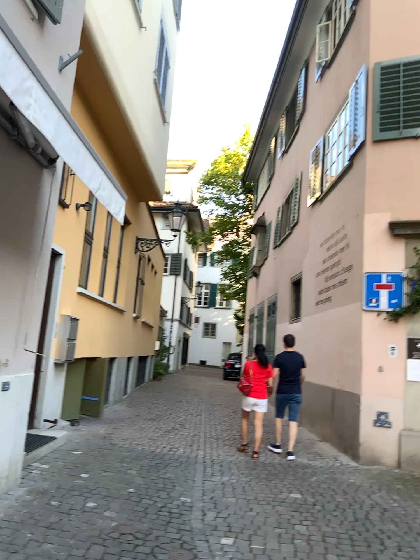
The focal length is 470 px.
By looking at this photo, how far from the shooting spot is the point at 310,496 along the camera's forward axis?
187 inches

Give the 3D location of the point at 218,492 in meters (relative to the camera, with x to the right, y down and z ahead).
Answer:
(0.09, 2.16, 4.61)

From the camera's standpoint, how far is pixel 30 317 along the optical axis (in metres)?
4.19

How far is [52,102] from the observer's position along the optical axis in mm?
2475

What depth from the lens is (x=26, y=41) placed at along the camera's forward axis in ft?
12.9

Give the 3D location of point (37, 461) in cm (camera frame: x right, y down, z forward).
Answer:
(-177, 194, 480)

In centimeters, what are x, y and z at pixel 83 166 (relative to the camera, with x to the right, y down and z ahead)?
(-85, -73, 314)

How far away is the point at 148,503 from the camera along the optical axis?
13.6 feet

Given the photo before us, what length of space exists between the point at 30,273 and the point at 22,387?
1.02m

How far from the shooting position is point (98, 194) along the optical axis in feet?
12.1

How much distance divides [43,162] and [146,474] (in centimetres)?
332

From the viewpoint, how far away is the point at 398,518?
4.38 metres

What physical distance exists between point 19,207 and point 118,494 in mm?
2697

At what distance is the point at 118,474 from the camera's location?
15.7 ft

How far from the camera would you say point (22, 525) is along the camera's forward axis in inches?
132
